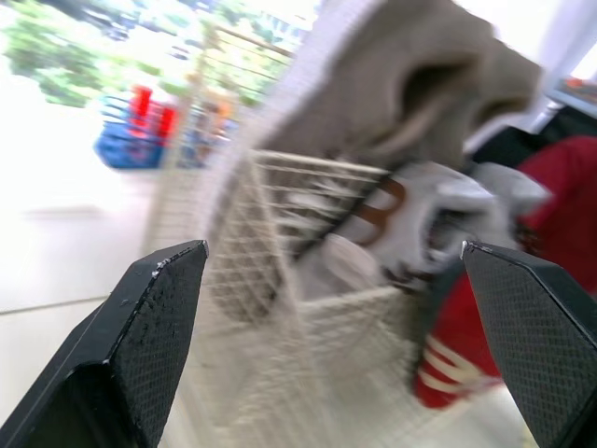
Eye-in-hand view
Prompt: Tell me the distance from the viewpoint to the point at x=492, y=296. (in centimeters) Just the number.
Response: 8.9

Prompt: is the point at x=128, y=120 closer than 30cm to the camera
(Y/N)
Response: N

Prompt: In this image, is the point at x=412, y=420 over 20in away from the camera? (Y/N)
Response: N

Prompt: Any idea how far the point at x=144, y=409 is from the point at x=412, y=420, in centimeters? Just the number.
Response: 32.1

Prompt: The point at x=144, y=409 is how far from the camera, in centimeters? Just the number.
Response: 6.5

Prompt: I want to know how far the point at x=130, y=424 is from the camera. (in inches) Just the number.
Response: 2.4

